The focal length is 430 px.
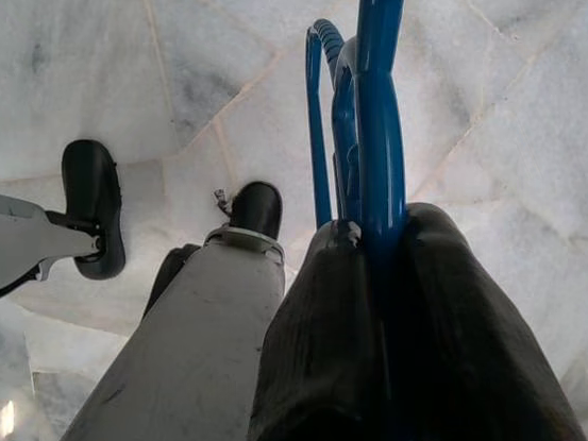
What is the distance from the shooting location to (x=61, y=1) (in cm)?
58.6

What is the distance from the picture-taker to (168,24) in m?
0.592

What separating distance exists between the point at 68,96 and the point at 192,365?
58.9 centimetres

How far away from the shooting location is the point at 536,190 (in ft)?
2.155

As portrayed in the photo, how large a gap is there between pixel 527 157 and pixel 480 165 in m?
0.077

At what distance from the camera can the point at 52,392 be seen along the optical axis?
73.4cm

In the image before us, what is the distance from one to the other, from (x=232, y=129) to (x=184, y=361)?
0.512 metres

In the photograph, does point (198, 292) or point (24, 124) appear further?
point (24, 124)

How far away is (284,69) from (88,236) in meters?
0.344

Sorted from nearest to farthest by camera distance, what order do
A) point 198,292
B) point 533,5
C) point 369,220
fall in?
point 369,220 → point 198,292 → point 533,5

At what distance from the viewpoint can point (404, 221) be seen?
0.249 feet

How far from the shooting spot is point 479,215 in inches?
25.95

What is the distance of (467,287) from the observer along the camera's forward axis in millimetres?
61

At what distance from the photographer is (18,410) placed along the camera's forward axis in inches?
29.19

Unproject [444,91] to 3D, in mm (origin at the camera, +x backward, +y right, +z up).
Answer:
(-618, 218, 186)

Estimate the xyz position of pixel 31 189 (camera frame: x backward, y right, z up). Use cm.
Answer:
(-64.2, -38.0, 4.4)

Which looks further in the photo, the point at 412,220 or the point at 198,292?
the point at 198,292

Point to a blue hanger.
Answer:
[371, 112]
